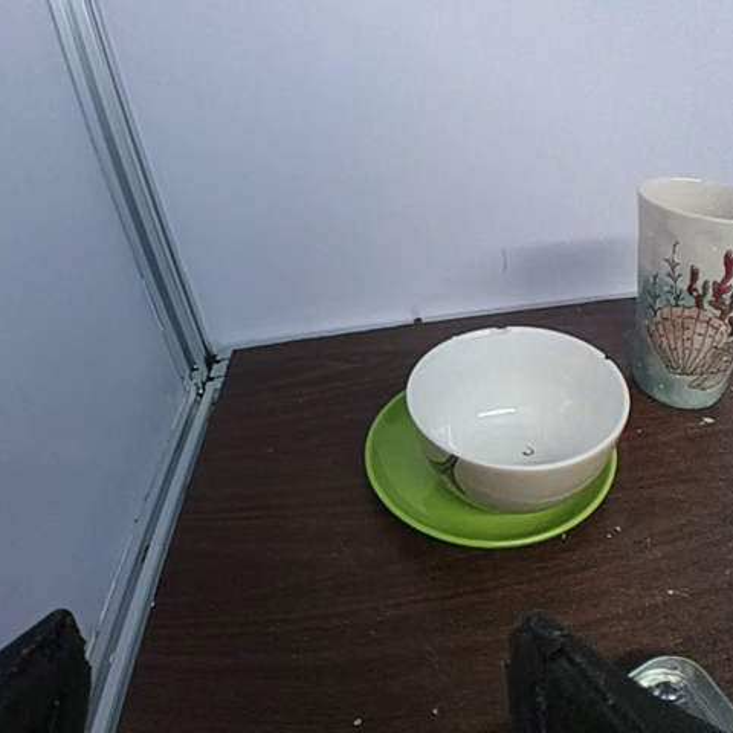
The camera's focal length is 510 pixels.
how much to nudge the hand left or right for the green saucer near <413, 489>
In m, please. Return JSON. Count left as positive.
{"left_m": -0.066}
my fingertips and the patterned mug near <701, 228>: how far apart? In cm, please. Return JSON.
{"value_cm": 28.7}
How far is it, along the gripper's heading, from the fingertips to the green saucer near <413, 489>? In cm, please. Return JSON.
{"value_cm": 17.0}
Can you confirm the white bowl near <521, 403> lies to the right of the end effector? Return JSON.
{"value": true}
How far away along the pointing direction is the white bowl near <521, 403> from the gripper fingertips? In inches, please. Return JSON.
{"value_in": 7.8}
